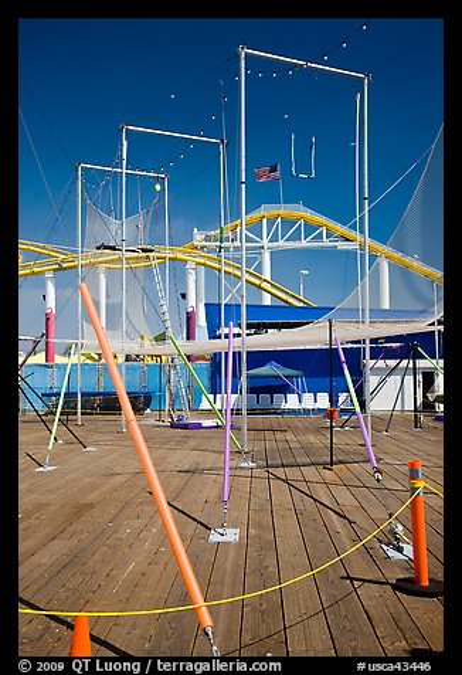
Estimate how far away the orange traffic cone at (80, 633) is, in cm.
291.2
